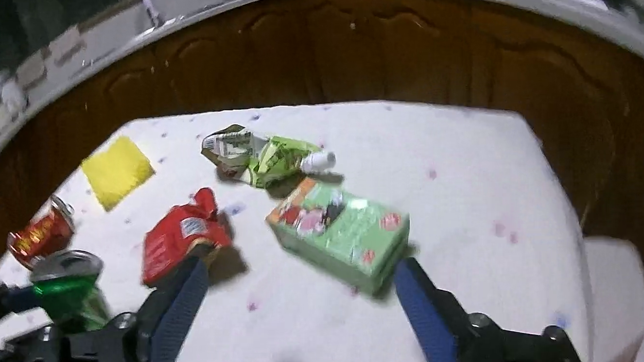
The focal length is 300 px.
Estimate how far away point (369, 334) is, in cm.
15.6
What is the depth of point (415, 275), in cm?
9.9
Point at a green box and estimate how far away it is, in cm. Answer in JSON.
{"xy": [350, 236], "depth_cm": 17.9}
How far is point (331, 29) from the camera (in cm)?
112.5
